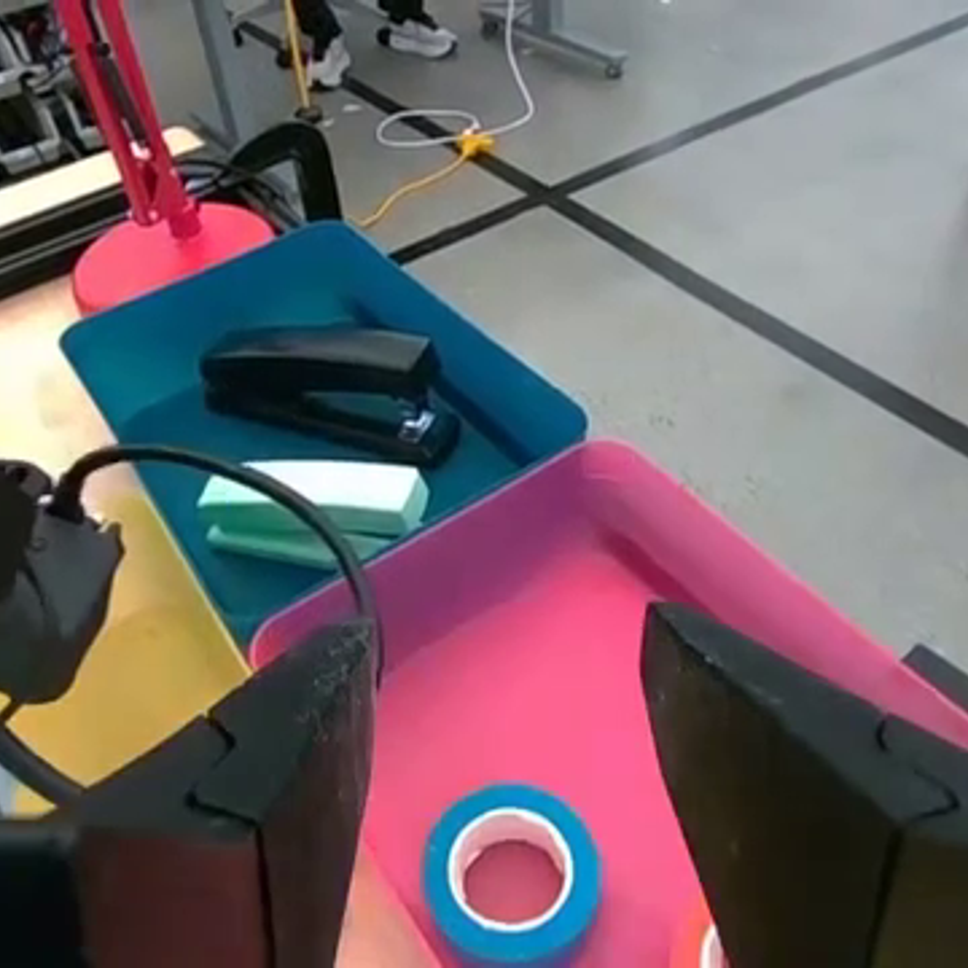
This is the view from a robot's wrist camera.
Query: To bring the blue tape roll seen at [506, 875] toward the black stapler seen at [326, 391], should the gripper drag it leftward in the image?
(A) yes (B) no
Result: A
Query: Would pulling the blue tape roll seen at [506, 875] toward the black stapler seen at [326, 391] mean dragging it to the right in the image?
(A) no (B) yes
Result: A
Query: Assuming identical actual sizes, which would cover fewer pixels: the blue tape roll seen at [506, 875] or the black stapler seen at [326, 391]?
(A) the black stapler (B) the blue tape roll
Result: A
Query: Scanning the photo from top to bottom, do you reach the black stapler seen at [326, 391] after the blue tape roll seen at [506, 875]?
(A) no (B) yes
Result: A
